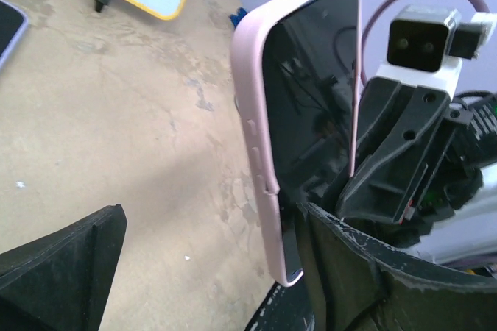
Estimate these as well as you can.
Prompt: Robot, how far are your fingertips from the pink soft phone case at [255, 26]? Roughly is fine.
Response: Around 3 in.

